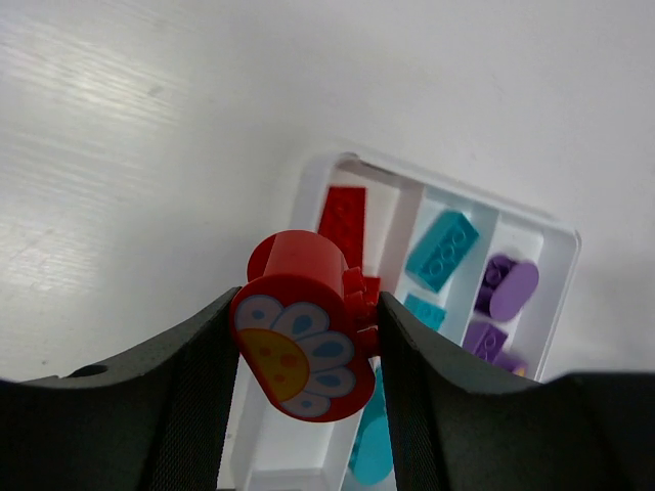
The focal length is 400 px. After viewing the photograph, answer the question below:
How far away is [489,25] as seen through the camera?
0.328m

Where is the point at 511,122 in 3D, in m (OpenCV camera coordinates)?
(0.166, -0.113, 0.355)

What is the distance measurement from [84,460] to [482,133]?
1.182ft

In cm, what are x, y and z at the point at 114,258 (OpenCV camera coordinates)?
(-13.4, 0.6, 25.2)

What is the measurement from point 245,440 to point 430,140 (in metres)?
0.277

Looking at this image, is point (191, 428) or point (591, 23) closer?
point (191, 428)

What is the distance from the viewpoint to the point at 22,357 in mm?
242

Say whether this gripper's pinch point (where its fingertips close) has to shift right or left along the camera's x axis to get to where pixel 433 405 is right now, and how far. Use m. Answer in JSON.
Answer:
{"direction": "right", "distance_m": 0.022}

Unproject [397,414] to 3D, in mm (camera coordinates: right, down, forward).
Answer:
(16, 38, 91)

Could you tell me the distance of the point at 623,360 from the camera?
1.621 feet

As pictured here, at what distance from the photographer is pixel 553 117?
374 millimetres

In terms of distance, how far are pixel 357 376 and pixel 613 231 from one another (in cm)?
44.2

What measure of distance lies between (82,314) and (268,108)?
7.09 inches

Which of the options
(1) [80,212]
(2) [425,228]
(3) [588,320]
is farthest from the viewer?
(3) [588,320]

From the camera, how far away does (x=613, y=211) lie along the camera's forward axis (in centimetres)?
43.4

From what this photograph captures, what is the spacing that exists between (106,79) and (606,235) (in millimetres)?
490

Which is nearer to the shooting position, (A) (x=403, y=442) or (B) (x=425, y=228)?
(A) (x=403, y=442)

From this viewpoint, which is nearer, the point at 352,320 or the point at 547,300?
the point at 352,320

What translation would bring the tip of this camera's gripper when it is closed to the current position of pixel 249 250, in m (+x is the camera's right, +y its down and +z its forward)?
(-0.048, -0.016, 0.135)

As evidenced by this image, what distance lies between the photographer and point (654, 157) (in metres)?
0.444

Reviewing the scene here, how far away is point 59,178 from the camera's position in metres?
0.233

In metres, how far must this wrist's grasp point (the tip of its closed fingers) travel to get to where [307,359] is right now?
0.028

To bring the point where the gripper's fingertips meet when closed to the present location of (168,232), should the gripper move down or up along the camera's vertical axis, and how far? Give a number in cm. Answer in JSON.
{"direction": "up", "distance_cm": 2.8}

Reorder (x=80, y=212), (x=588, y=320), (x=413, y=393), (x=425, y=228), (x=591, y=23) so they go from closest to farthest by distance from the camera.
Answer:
(x=413, y=393)
(x=80, y=212)
(x=425, y=228)
(x=591, y=23)
(x=588, y=320)

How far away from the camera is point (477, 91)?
1.099ft

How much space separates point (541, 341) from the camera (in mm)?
382
